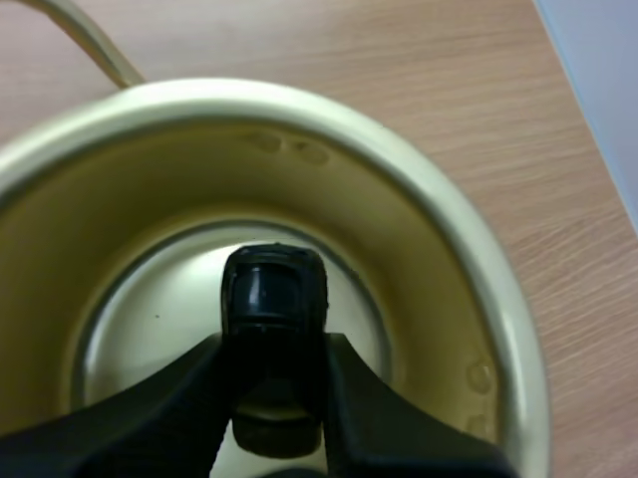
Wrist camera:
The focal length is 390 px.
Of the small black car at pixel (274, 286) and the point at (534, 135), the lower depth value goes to the small black car at pixel (274, 286).
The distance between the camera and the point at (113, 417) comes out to 0.065m.
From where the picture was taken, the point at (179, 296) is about 0.157m away.
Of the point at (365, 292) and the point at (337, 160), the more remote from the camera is the point at (365, 292).
